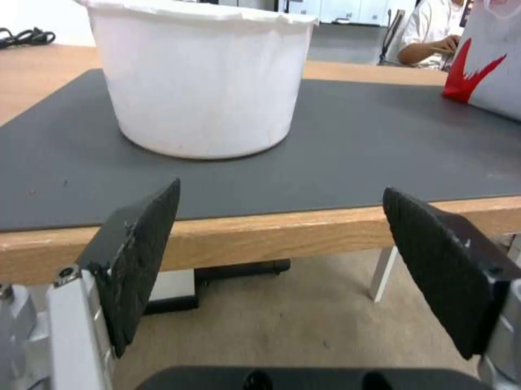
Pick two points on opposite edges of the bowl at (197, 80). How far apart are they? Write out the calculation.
Actual span ≈ 18.6 cm
Endpoints: (103, 71), (298, 91)
Span in pixels = sqrt((298 - 103)^2 + (91 - 71)^2) = 196 px
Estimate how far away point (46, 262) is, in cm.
16.8
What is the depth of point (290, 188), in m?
0.23
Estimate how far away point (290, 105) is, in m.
0.27
